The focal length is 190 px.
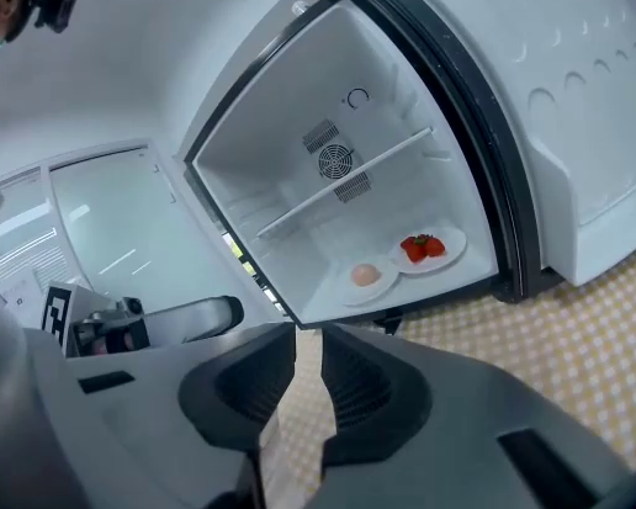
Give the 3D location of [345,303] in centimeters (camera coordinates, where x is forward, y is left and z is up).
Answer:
(37.6, -5.6, -10.1)

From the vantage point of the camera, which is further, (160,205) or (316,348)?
(160,205)

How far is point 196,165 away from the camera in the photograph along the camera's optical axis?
30.7 centimetres

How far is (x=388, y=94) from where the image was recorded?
26.1cm

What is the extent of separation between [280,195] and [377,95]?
34.4cm

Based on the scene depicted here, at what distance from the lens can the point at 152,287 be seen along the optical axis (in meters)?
1.066

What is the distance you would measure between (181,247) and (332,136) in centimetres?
151.4

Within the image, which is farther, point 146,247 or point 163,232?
point 163,232

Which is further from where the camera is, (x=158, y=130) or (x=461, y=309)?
(x=158, y=130)

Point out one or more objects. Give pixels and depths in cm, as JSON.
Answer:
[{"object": "pale round bun", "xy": [365, 276], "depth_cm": 37.3}]

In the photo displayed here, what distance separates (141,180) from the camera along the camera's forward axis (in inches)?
44.40

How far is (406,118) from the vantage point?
27.7 centimetres

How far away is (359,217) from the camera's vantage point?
471 millimetres

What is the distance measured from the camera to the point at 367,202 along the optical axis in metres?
0.444

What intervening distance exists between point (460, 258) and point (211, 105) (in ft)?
5.997

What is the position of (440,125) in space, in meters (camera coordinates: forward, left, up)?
(0.163, -0.143, 0.144)

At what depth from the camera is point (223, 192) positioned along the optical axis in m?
0.346

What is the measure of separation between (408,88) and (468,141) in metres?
0.100
